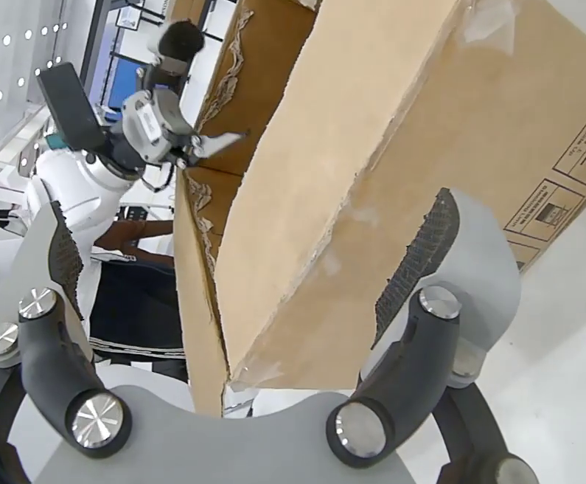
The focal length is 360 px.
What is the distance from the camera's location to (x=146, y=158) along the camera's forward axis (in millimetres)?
330

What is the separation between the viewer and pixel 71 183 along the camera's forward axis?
35.0 cm

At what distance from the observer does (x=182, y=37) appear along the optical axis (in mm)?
300

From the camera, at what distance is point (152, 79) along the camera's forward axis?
31.4cm

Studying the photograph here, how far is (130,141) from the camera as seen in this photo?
1.057 ft

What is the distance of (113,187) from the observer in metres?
0.361

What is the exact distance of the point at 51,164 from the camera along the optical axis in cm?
35.1
